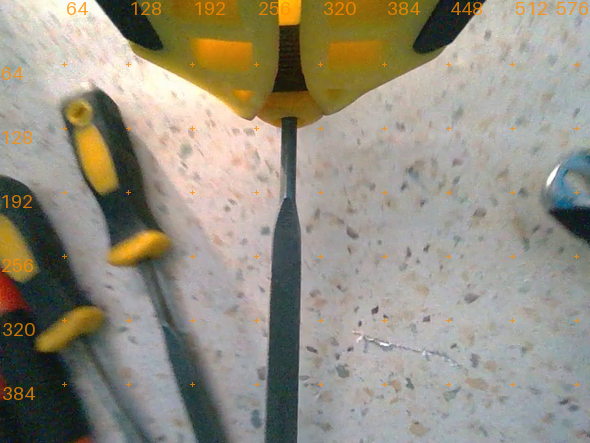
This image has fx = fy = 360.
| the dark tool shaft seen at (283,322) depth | 0.084 meters. |
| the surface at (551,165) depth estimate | 0.100 meters. |
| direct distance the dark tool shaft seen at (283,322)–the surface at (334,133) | 0.060 meters. |
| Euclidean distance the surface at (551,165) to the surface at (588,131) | 0.014 meters. |
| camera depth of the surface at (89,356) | 0.106 meters. |
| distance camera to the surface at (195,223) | 0.112 meters. |
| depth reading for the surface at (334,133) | 0.112 meters. |
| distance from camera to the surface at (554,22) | 0.109 meters. |
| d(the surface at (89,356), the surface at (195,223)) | 0.050 meters. |
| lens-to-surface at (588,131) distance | 0.100 meters. |
